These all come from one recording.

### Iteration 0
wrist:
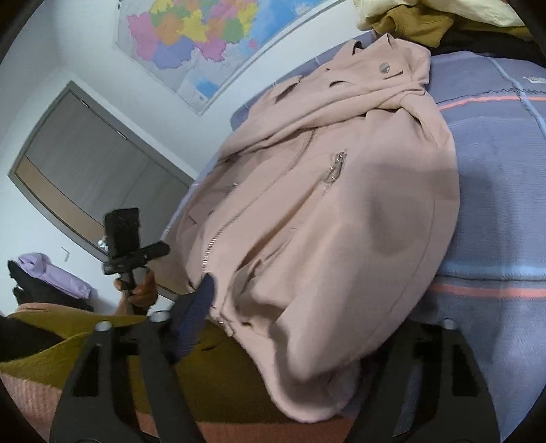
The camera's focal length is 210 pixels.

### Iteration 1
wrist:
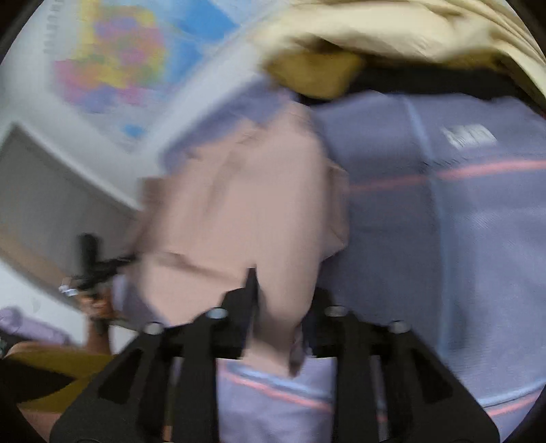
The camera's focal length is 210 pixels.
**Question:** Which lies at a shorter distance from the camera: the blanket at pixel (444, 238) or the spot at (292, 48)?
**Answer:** The blanket at pixel (444, 238).

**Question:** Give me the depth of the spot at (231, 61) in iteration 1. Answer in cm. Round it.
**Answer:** Around 33 cm.

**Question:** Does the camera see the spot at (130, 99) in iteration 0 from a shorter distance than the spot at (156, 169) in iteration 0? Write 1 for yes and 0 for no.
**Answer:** 1

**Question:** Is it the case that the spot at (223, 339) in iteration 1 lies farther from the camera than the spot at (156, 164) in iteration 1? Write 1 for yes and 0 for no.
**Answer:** 0

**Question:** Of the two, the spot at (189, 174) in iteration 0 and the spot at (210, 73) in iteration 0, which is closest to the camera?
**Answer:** The spot at (210, 73) in iteration 0.

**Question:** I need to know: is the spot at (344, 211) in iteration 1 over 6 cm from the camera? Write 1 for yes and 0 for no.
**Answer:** 1

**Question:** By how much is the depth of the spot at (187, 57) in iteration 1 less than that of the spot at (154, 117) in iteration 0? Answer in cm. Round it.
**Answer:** 69 cm.

